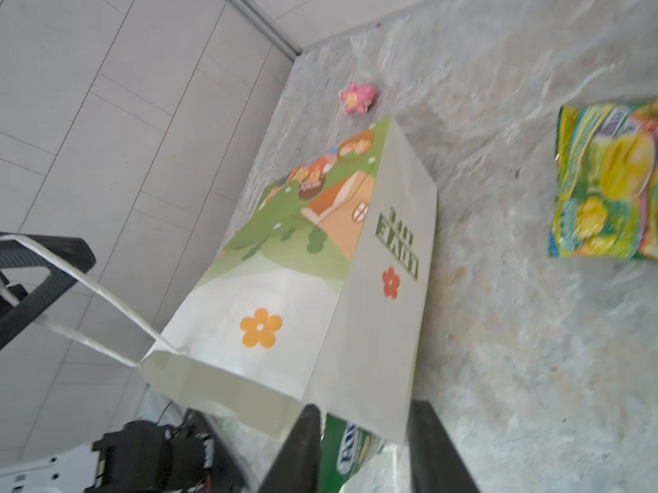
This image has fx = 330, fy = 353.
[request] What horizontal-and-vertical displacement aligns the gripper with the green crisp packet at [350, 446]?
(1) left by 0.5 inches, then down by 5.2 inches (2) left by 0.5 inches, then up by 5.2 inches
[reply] 1
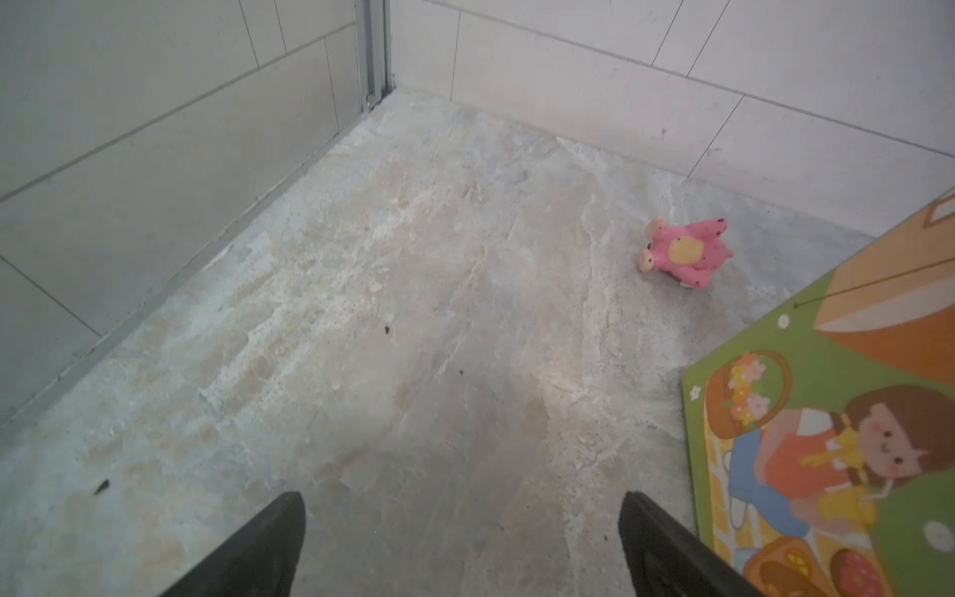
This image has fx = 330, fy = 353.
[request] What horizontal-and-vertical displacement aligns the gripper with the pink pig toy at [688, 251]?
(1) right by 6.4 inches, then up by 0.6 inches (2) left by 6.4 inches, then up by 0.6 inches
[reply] 1
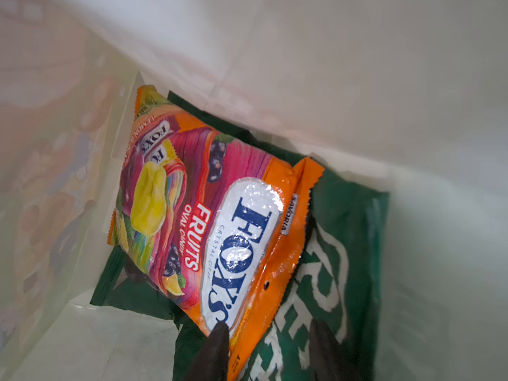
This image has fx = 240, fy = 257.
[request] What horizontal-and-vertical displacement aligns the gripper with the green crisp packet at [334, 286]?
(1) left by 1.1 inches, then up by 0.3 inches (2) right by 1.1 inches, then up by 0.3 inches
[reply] 2
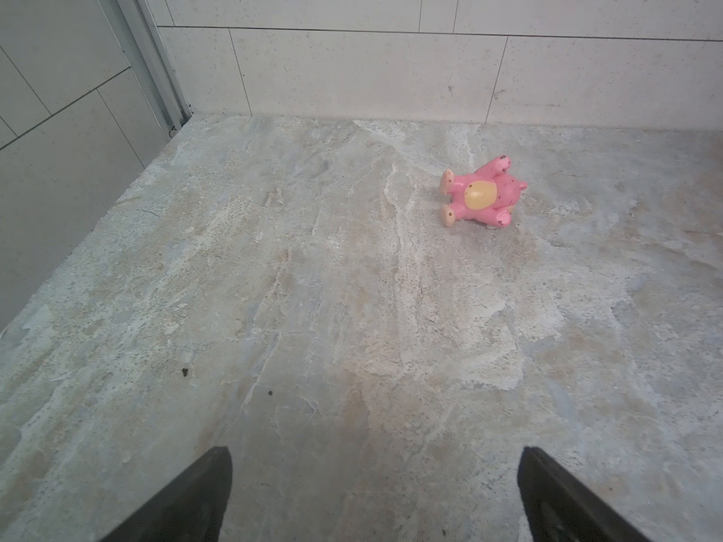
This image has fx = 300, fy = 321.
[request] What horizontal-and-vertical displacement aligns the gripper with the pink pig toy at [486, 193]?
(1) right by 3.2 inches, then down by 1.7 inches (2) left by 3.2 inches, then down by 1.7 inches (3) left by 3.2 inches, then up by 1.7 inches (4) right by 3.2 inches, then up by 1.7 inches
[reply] 4
